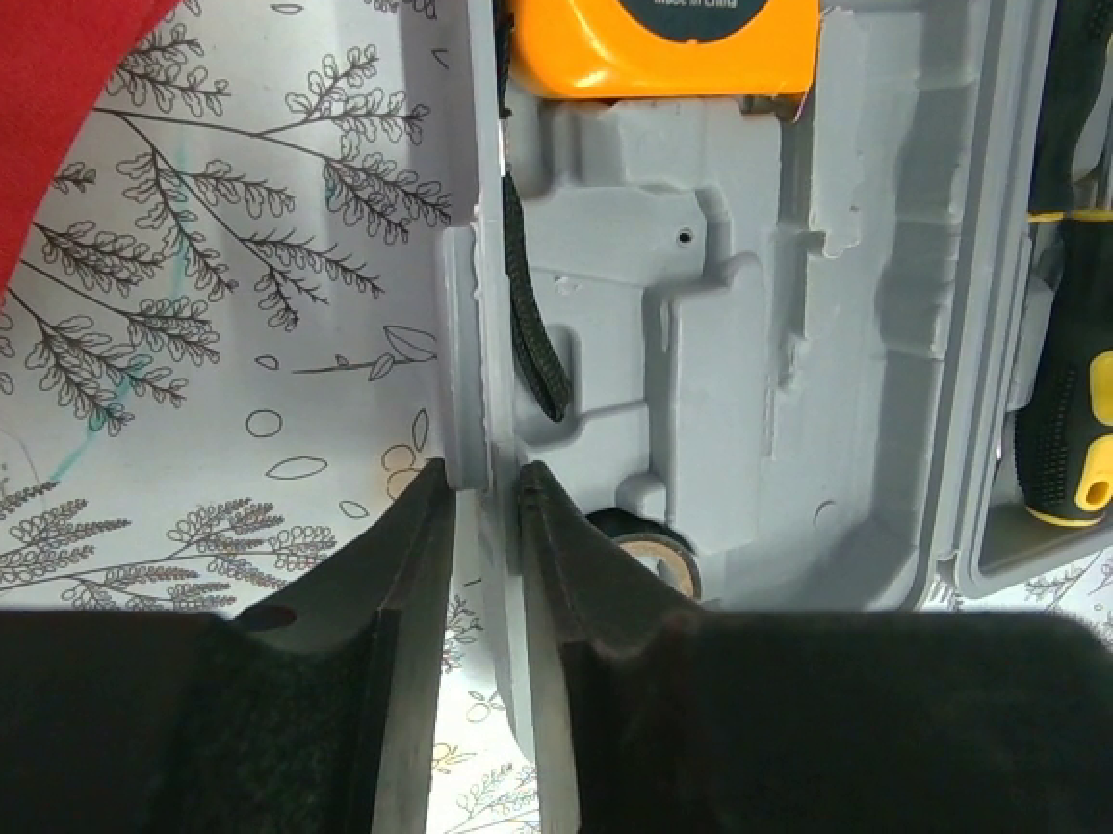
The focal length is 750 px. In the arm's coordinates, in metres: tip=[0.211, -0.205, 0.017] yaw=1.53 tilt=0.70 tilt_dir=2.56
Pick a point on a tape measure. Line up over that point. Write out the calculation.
Tape measure: pixel (632, 0)
Spot straight below the gripper: (481, 475)
Offset right in the picture ≈ 0.019 m
Offset up in the picture ≈ 0.084 m
Picture right, in the arm's axes = (cos(yaw), sin(yaw)) = (cos(1.53), sin(1.53)) = (0.041, 0.999)
Picture up, in the arm's axes = (-sin(yaw), cos(yaw)) = (-0.999, 0.041)
Move = offset right × picture right + offset up × picture up = 0.019 × (0.041, 0.999) + 0.084 × (-0.999, 0.041) = (-0.083, 0.022) m
Target = tip + move = (0.211, -0.205) + (-0.083, 0.022) = (0.128, -0.183) m
Distance to move = √((-0.083)² + 0.022²) = 0.086 m
Already lined up (within 0.02 m)? 0.086 ≥ 0.02, so no
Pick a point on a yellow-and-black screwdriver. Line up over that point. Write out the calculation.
Yellow-and-black screwdriver: pixel (1063, 430)
Spot straight below the gripper: (481, 475)
Offset right in the picture ≈ 0.159 m
Offset up in the picture ≈ -0.008 m, ignoring height (the point only appears above the landing spot because of the viewpoint)
Picture right, in the arm's axes = (cos(yaw), sin(yaw)) = (cos(1.53), sin(1.53)) = (0.041, 0.999)
Picture up, in the arm's axes = (-sin(yaw), cos(yaw)) = (-0.999, 0.041)
Move = offset right × picture right + offset up × picture up = 0.159 × (0.041, 0.999) + (-0.008) × (-0.999, 0.041) = (0.015, 0.159) m
Target = tip + move = (0.211, -0.205) + (0.015, 0.159) = (0.226, -0.046) m
Distance to move = √(0.015² + 0.159²) = 0.160 m
Already lined up (within 0.02 m)? 0.160 ≥ 0.02, so no
